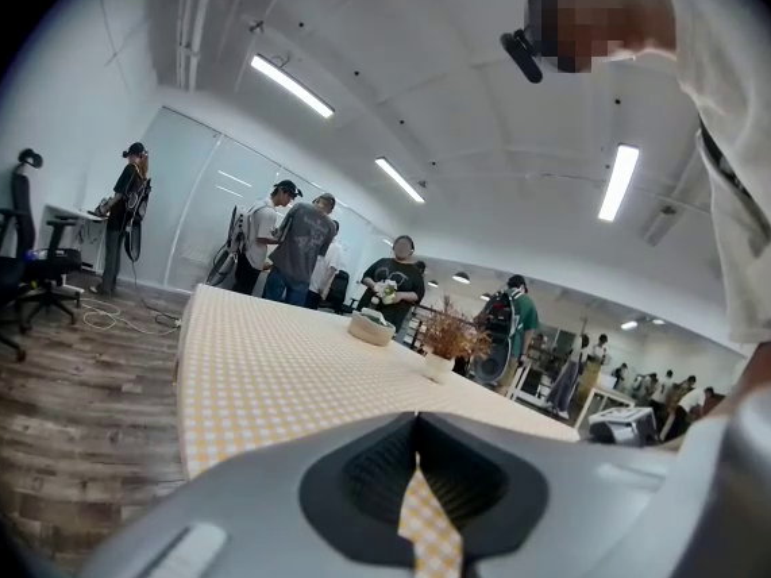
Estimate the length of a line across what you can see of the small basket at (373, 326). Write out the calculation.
Physical size ≈ 17.4 cm
Edge pixels: (350, 324), (391, 337)
Size in pixels = √((391 − 350)² + (337 − 324)²) = 43 px
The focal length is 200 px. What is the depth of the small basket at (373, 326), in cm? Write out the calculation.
Distance from the camera = focal length × physical size / size in pixels = 200 × 17.4 / 43 = 80.9 cm
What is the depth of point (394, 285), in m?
1.691
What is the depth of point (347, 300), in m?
4.296
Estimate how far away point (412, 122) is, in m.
2.546
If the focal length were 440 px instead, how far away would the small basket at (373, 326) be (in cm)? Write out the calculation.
Distance from the camera = focal length × physical size / size in pixels = 440 × 17.4 / 43 = 178.0 cm
